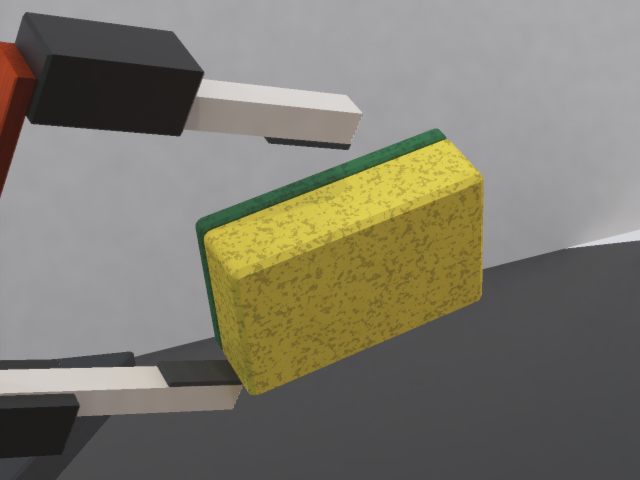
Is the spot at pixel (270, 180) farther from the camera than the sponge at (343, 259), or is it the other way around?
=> The spot at pixel (270, 180).
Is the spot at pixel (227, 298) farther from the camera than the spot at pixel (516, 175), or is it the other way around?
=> The spot at pixel (516, 175).
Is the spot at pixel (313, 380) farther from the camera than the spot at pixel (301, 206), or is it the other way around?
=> The spot at pixel (313, 380).
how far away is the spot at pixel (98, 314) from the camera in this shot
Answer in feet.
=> ~13.3 ft.
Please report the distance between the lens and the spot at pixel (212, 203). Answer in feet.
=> ~13.4 ft.
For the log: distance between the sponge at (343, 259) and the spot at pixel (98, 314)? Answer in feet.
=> ~12.0 ft.
